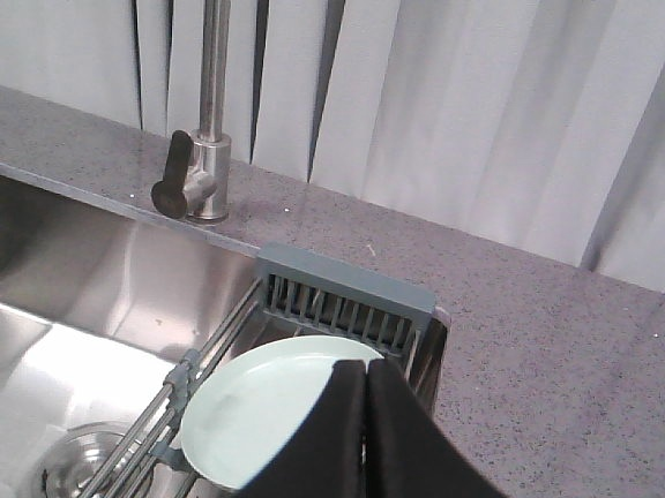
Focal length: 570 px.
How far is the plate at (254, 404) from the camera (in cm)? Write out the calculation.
Actual size ≈ 16.5 cm
Endpoints: (192, 464), (326, 336)
Apparent size = √((326 − 192)² + (464 − 336)²) = 185 px
Distance from the camera = focal length × actual size ÷ apparent size = 570 × 16.5 ÷ 185 = 50.8 cm
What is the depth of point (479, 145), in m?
0.668
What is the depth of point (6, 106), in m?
0.745
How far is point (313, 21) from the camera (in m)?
0.639
